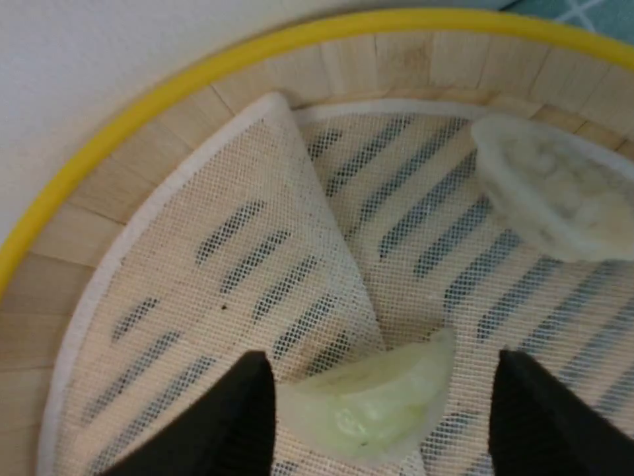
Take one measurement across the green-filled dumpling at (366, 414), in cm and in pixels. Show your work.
Actual size: about 4.9 cm
Edge pixels: (297, 438), (449, 386)
Size in the image = sqrt((449 - 297)^2 + (438 - 386)^2) = 161 px
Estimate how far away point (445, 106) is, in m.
0.21
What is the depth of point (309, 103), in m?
0.21
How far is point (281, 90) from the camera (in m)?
0.20
